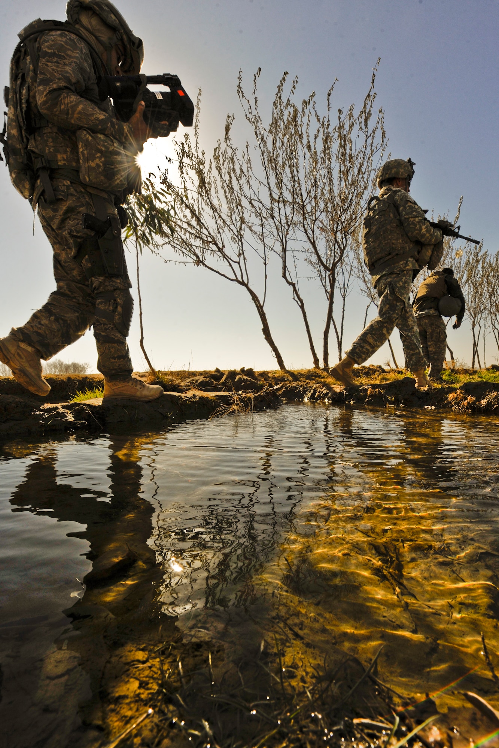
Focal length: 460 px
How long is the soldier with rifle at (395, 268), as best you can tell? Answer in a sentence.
Judging from the image, the soldier with rifle at (395, 268) is about 1.60 m long.
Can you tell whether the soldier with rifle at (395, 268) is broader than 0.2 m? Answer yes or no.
Yes
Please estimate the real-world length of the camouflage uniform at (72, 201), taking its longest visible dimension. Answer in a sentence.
Taking its longest dimension, the camouflage uniform at (72, 201) measures about 1.54 m.
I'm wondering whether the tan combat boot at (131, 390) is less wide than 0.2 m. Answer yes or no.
Yes
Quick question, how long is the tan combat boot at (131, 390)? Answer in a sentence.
The length of the tan combat boot at (131, 390) is about 0.30 m.
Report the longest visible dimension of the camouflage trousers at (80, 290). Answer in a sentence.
From one end to the other, the camouflage trousers at (80, 290) are roughly 0.94 m.
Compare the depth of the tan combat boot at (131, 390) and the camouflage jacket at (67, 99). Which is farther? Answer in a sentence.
Between the tan combat boot at (131, 390) and the camouflage jacket at (67, 99), the object deeper in the scene is the tan combat boot.
